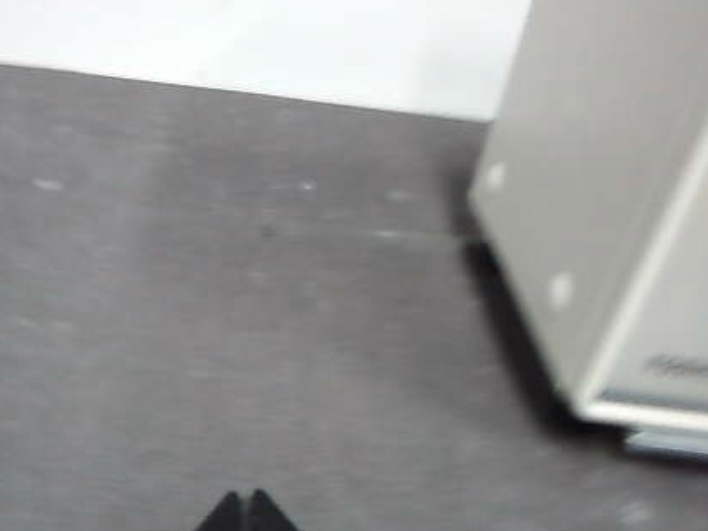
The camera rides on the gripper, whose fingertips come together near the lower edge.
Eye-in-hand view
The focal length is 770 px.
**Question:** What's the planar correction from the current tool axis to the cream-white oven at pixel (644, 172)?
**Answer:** 5.6 inches right, then 1.0 inches up.

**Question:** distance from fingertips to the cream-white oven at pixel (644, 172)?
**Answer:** About 9.1 inches.

